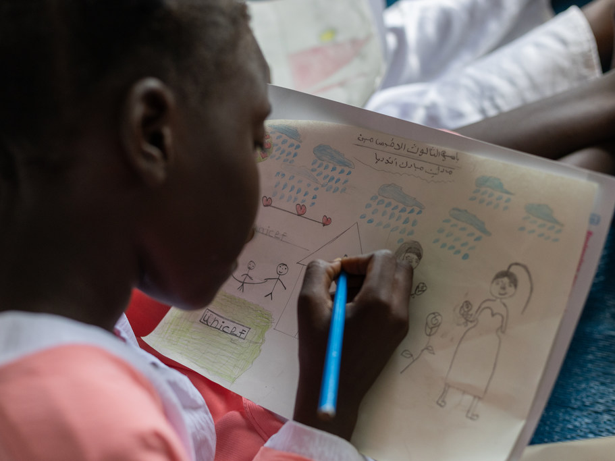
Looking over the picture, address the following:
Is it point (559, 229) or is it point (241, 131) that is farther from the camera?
point (559, 229)

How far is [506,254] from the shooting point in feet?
1.41

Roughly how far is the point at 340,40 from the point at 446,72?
0.64 feet

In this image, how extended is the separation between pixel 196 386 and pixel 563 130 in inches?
20.1

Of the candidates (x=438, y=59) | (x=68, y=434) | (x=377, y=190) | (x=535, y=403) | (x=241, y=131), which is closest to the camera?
(x=68, y=434)

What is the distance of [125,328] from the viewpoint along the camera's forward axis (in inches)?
19.2

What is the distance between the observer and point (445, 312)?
1.44 feet

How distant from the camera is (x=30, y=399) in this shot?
272 millimetres

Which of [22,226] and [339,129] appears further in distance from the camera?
[339,129]

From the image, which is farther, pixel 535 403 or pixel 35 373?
pixel 535 403

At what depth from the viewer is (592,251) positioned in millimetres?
394

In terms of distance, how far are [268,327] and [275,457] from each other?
0.43ft

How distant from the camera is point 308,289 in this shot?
45cm

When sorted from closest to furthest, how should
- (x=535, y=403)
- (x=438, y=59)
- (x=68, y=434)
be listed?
(x=68, y=434), (x=535, y=403), (x=438, y=59)

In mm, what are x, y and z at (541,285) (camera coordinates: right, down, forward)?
(178, 42, 409)

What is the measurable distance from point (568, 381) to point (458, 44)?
0.60 metres

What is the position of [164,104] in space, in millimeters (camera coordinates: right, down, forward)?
(-77, -68, 288)

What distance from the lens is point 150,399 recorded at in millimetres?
323

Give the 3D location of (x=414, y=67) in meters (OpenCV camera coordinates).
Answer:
(0.19, -0.29, 0.94)

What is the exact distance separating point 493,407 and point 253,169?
257 millimetres

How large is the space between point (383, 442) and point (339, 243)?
17cm

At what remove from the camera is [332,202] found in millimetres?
505

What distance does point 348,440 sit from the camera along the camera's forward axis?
0.43m
